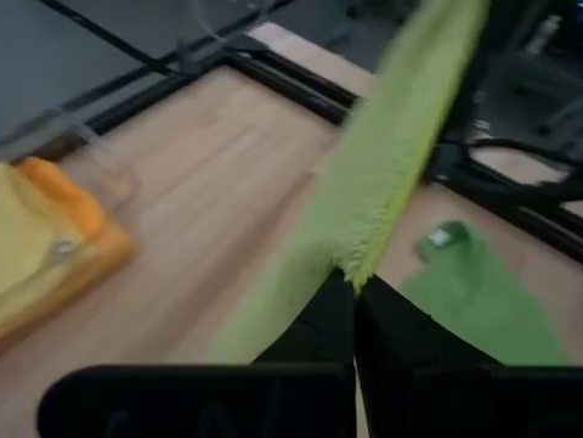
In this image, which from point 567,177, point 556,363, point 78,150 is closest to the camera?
point 556,363

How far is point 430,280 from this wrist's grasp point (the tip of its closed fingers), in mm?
383

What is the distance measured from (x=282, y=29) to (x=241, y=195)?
44.4 cm

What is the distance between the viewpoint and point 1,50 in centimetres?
200.2

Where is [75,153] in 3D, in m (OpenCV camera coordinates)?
(-0.275, -0.083, 0.520)

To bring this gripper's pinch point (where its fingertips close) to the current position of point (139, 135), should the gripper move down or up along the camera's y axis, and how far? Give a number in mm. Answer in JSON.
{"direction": "up", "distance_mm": 135}

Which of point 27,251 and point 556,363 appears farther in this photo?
point 556,363

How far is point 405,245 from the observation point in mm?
515

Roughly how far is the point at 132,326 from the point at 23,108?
1832 mm

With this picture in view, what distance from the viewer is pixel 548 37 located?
201.2cm

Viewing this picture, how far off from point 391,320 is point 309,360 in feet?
0.066

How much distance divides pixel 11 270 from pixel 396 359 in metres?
0.409

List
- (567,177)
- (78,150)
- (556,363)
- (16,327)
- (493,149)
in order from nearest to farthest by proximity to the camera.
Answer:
(16,327)
(556,363)
(78,150)
(567,177)
(493,149)

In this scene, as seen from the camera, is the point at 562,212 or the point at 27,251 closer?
the point at 27,251

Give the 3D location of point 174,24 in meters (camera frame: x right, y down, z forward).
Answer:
(-0.674, -1.123, 2.326)

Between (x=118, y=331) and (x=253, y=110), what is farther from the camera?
(x=253, y=110)

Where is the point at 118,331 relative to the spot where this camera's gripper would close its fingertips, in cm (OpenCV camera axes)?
(-18.7, 9.0, 28.6)

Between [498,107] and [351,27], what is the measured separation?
3.659 feet

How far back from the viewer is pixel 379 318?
74 mm

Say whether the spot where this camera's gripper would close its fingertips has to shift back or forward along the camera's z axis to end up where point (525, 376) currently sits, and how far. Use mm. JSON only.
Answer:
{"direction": "back", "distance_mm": 75}

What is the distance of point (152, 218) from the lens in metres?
0.480

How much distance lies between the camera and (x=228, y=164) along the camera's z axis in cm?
55.0

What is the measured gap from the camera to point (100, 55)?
2091 mm

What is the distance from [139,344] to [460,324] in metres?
0.343

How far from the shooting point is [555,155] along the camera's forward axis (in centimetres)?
67.7

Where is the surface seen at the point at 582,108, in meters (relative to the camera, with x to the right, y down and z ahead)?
(1.583, -0.599, 2.022)

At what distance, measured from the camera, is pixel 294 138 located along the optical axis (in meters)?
0.603
